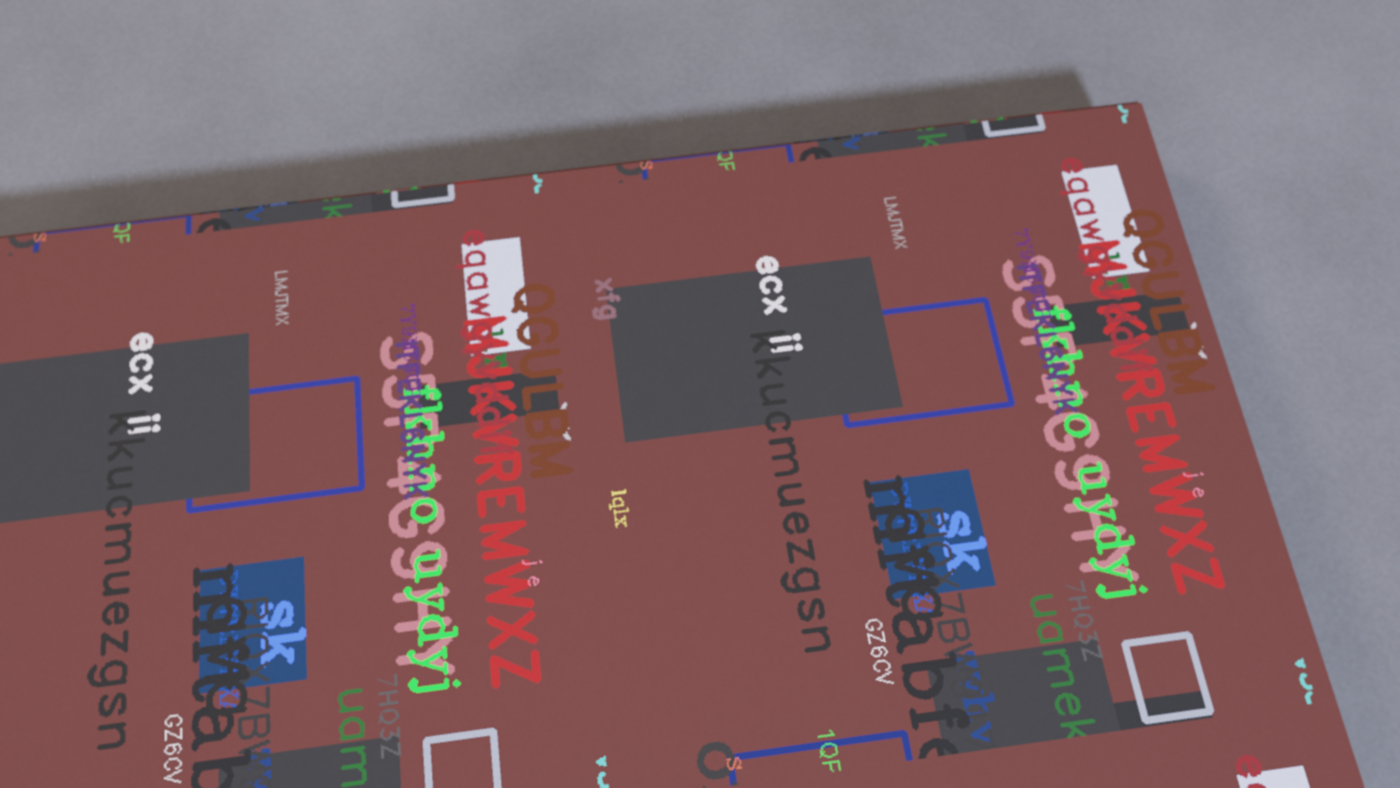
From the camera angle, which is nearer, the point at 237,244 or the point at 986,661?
the point at 986,661

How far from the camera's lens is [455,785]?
0.17 m

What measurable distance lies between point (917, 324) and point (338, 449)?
0.08 metres

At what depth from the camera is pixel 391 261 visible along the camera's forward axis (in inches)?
7.91

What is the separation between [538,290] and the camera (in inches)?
7.83

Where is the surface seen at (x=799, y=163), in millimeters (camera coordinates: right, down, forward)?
(14, -32, 207)

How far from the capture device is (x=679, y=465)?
188 millimetres

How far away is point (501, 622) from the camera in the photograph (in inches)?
7.05

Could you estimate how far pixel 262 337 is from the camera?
0.20m

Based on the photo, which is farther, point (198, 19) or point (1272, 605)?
point (198, 19)

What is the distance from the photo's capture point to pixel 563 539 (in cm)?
18.4

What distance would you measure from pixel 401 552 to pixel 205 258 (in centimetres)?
5.2

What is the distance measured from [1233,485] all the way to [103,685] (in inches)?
5.56

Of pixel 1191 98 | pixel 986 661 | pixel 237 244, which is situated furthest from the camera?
pixel 1191 98

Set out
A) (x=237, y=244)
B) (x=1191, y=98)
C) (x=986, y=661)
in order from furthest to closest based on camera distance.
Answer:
(x=1191, y=98), (x=237, y=244), (x=986, y=661)

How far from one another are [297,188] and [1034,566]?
0.401ft

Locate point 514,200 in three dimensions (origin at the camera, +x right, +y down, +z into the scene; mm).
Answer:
(-26, -27, 205)

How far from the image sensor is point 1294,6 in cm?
23.7

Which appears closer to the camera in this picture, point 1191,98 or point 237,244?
point 237,244

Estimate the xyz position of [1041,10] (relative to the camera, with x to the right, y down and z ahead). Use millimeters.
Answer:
(55, -62, 237)

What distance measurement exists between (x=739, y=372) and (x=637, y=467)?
19mm

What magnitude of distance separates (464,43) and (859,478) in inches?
3.95

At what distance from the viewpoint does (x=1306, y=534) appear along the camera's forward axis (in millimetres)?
199
